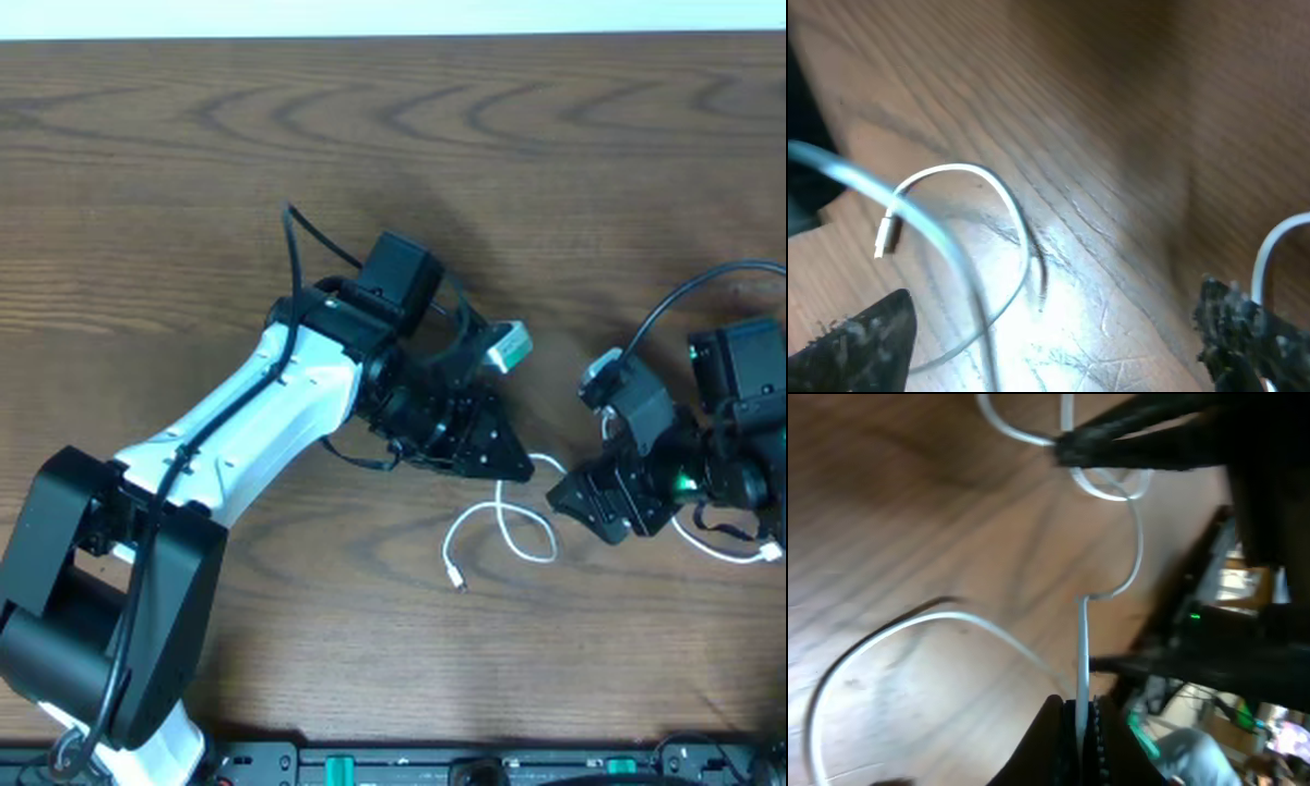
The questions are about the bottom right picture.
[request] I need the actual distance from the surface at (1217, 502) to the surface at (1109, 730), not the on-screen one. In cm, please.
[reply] About 47.8 cm
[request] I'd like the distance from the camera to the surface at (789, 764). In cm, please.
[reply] About 14.5 cm
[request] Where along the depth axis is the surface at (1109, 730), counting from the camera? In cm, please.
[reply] About 7.1 cm
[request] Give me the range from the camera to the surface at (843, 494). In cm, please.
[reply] About 14.1 cm
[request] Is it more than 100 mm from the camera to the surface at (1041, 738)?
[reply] No
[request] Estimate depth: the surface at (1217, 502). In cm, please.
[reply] About 46.8 cm
